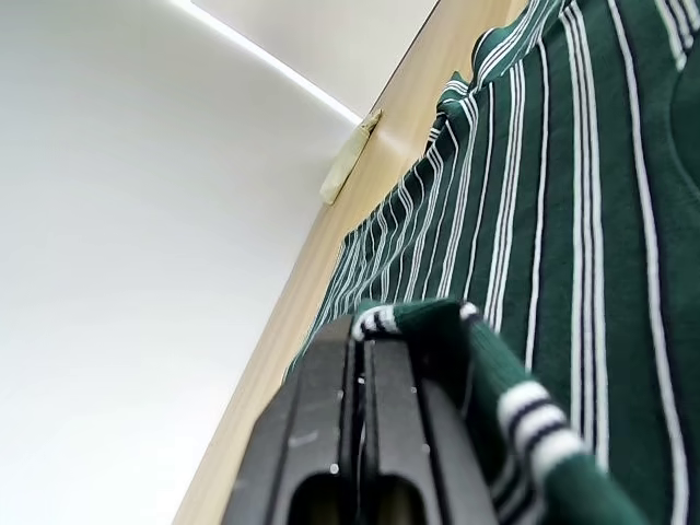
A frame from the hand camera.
the spot at pixel 127,43 z-depth: 720 mm
nearer of the spot at pixel 666,328 and the spot at pixel 340,24: the spot at pixel 666,328
the spot at pixel 197,476 distance to camera: 573 mm
est. distance the spot at pixel 127,43 to the spot at pixel 666,328: 1012 mm
